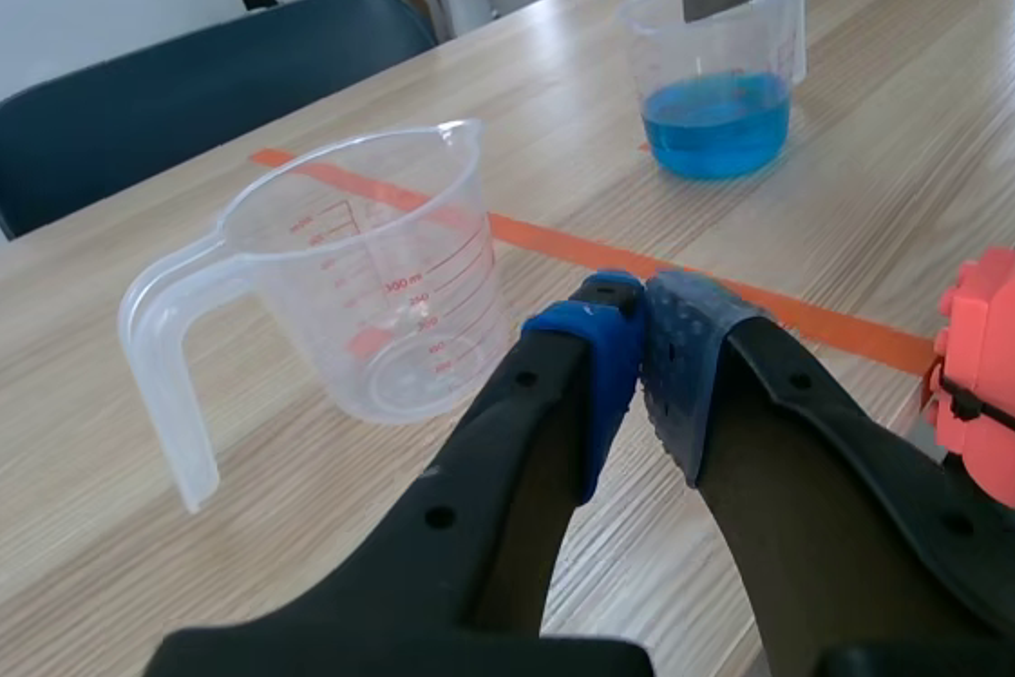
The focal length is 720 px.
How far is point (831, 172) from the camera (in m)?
0.362
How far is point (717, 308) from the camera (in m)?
0.108
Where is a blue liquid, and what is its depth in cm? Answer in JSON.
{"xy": [715, 127], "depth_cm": 35.6}
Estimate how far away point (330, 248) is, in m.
0.204
